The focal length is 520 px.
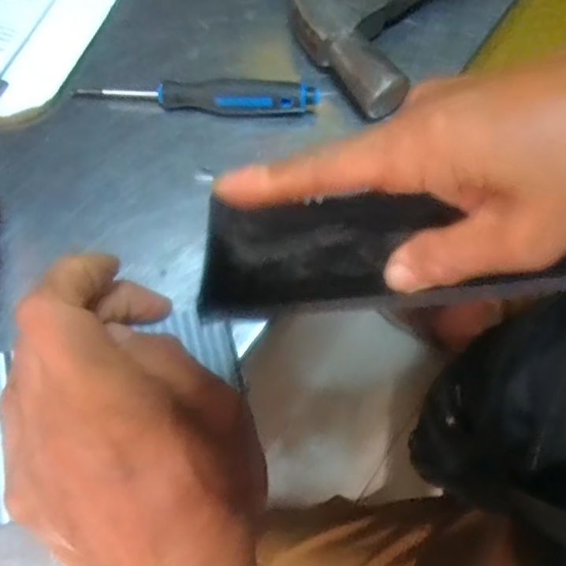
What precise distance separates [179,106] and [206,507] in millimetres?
213

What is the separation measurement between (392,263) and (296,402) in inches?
30.39

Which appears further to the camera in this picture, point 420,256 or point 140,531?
point 420,256

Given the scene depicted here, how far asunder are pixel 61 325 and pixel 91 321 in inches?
0.41

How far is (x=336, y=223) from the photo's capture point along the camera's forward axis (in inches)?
8.63

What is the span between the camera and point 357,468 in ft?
3.088

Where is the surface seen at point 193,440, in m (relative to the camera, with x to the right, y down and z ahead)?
(-0.031, 0.054, 0.179)

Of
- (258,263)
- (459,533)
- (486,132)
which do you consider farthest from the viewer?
(459,533)

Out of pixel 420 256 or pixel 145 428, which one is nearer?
pixel 145 428

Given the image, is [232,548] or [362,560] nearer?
[232,548]

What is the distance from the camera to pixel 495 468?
1.166 feet

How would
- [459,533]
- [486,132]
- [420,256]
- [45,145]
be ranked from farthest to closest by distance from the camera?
[459,533] > [45,145] > [420,256] > [486,132]

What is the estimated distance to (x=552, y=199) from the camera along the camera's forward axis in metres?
0.168

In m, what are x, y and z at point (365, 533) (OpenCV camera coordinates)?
(0.069, 0.210, 0.435)

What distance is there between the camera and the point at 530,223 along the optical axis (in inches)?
6.82

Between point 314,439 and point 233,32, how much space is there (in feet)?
2.541

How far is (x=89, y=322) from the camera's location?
0.179 metres

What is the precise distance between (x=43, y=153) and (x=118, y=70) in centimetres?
6.7

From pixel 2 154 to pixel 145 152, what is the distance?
78 mm

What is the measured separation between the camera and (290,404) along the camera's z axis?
3.132 feet

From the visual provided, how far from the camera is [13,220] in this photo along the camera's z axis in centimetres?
27.8

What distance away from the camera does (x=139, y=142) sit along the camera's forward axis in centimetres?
29.5

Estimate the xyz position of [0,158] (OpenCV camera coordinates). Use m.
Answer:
(-0.156, -0.068, 0.286)
